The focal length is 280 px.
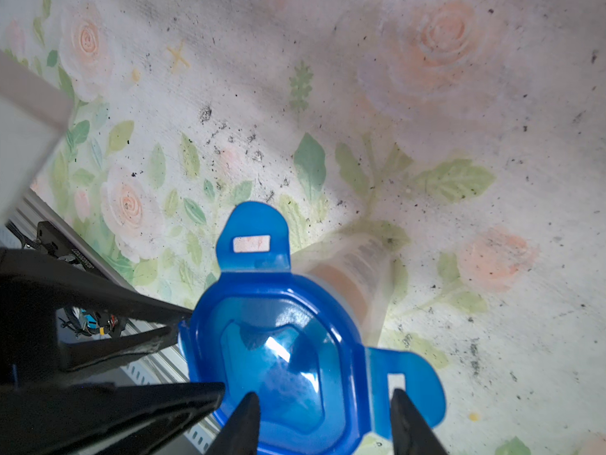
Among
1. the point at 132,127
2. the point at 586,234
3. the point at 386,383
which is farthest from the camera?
the point at 132,127

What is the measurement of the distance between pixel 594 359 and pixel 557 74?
0.18 metres

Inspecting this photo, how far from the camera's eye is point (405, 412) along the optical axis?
0.08m

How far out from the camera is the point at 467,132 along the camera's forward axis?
0.20 metres

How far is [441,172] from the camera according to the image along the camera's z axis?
0.21m

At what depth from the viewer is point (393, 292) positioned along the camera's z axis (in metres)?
0.24

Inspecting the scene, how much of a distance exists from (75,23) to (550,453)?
2.035 feet

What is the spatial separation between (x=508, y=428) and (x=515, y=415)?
0.043ft

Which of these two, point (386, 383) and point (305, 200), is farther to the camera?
point (305, 200)

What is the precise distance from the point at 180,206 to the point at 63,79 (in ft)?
0.74

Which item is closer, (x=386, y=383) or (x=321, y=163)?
(x=386, y=383)

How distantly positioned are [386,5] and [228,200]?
20.7 centimetres

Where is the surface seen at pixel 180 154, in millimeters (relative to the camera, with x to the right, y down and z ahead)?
(-132, -73, 316)

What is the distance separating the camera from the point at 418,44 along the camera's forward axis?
0.20 metres

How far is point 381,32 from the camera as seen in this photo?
0.21 metres

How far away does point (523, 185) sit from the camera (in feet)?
0.60

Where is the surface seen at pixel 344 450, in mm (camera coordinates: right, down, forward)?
(18, 87, 110)

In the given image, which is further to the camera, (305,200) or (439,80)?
(305,200)

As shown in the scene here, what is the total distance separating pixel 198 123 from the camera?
298 mm

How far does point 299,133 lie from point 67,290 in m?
0.19

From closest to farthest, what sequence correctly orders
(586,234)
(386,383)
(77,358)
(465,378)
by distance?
(386,383)
(77,358)
(586,234)
(465,378)

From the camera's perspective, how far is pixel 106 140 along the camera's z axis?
364 millimetres

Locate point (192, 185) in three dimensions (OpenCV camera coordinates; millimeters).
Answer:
(-120, -41, 316)
